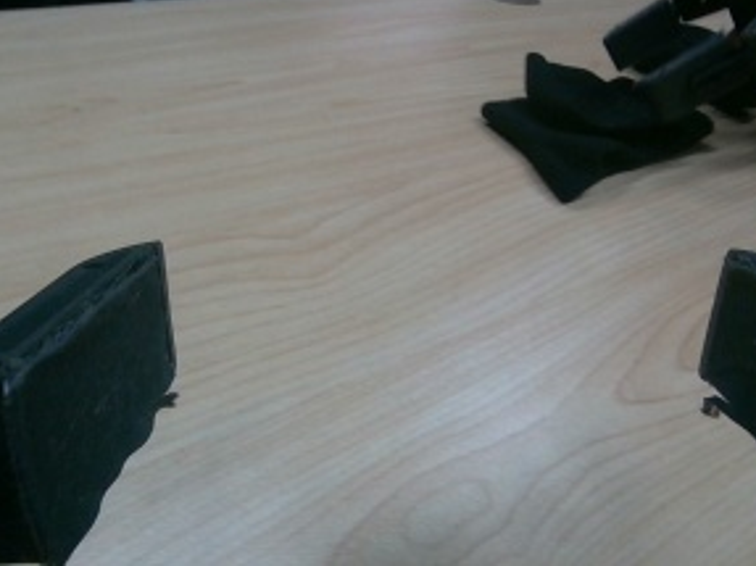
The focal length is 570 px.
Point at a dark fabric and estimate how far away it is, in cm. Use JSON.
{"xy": [580, 127], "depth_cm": 28.1}
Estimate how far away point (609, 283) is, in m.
0.213
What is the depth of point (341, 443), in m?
0.152
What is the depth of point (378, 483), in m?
0.143
